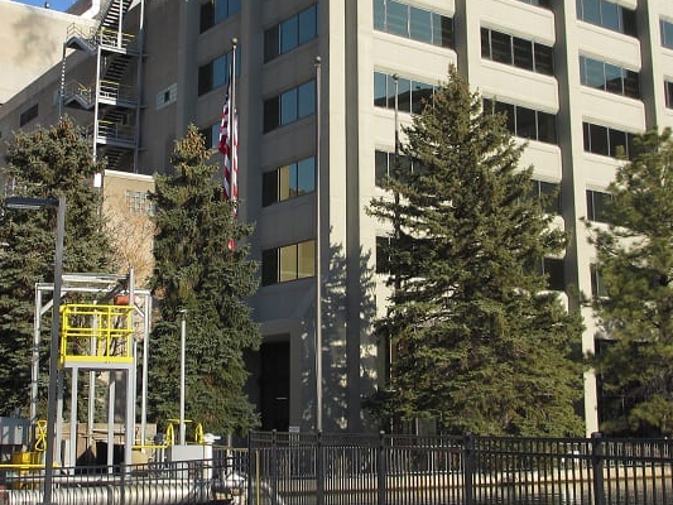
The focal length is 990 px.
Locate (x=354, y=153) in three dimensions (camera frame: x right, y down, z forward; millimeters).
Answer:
(710, -4047, 40101)

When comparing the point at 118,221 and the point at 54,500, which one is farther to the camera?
the point at 118,221

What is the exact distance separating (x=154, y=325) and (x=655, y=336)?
733 inches

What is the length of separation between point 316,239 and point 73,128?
1027 cm

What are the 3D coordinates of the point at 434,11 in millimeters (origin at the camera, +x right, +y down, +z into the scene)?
(4393, -10757, 43886)

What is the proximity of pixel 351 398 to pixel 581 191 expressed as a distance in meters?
16.1

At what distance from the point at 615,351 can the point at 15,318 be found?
22.6m

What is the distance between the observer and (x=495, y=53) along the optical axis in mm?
45655

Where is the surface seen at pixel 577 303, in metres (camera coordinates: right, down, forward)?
(10.48, 2.20, 43.75)

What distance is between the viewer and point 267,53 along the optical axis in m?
44.8

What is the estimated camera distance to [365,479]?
1392 cm

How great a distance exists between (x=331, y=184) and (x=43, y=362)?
12956 mm

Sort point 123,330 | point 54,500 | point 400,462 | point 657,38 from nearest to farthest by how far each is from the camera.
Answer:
point 400,462 < point 54,500 < point 123,330 < point 657,38

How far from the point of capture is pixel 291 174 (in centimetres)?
4228

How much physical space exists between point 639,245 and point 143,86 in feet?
90.3

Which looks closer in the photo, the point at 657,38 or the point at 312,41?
the point at 312,41

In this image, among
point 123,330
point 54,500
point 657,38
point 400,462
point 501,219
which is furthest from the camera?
point 657,38

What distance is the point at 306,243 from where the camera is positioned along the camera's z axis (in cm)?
4093

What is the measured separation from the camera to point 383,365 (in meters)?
39.4

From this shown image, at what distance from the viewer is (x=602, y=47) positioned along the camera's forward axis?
5003 cm

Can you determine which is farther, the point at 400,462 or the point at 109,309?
the point at 109,309

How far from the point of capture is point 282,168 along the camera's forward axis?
141 ft

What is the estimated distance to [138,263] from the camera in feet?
143
